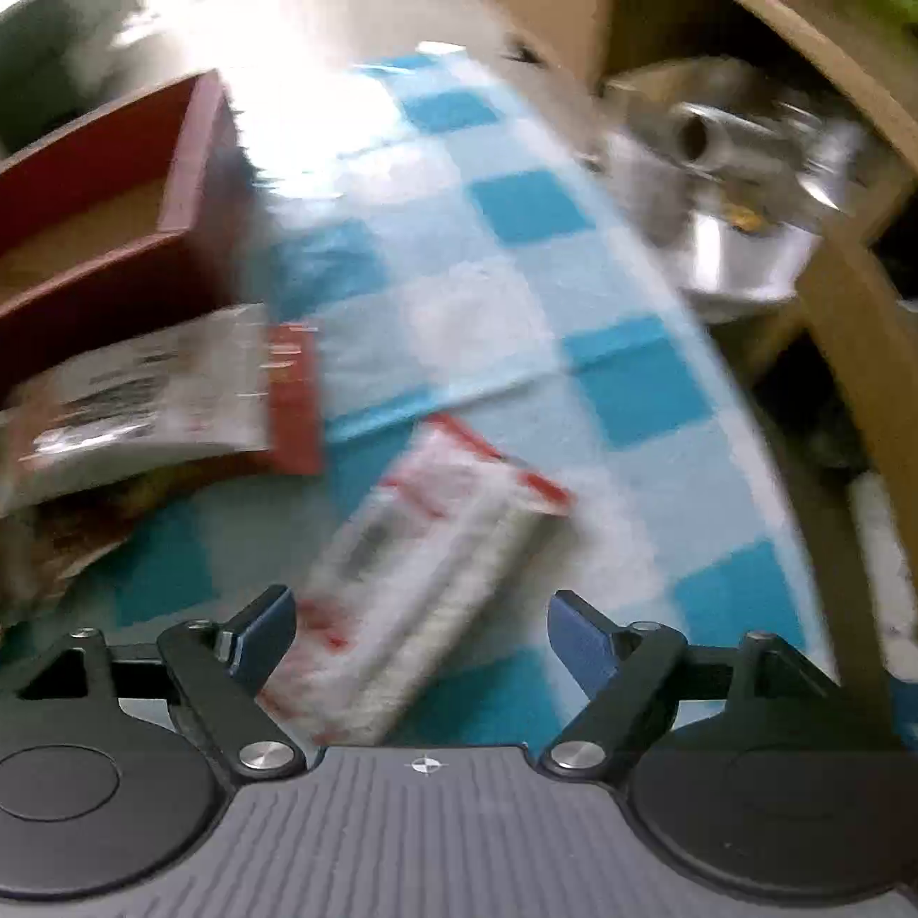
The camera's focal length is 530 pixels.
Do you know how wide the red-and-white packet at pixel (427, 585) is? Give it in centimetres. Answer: 6.0 cm
